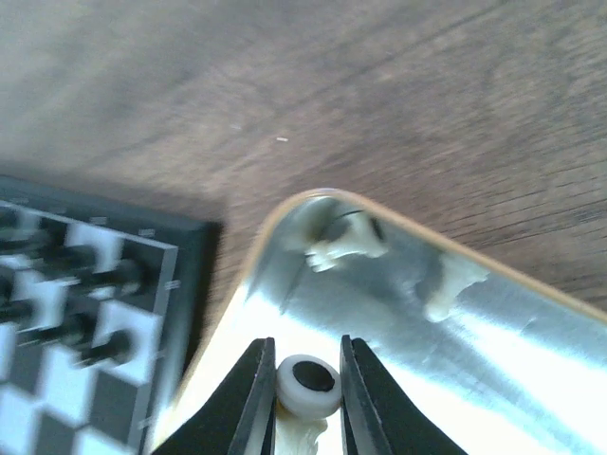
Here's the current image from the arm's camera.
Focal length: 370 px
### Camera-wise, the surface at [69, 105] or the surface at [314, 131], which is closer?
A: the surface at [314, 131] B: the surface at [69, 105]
A

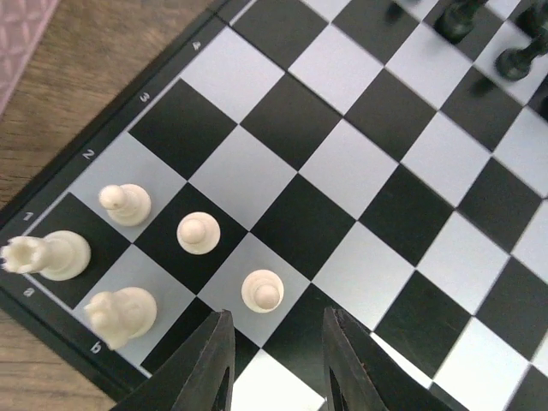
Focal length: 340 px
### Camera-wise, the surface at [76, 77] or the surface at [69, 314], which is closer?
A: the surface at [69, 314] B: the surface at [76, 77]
A

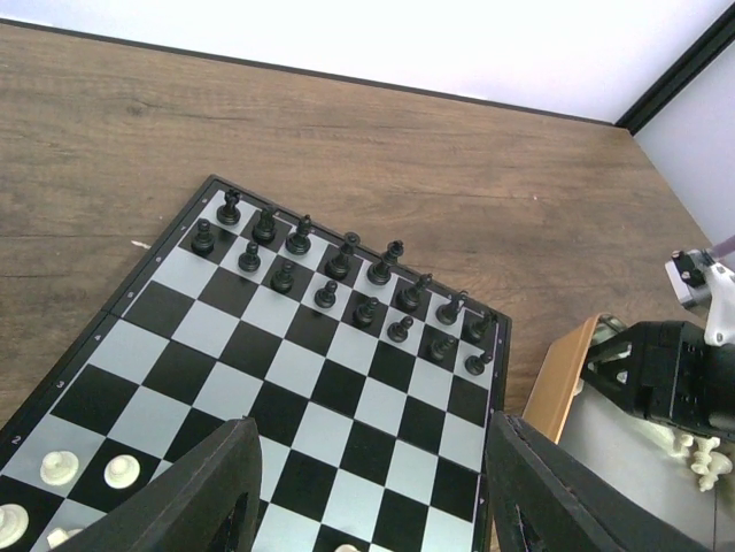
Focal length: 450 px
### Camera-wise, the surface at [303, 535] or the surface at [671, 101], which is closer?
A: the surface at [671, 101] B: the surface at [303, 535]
B

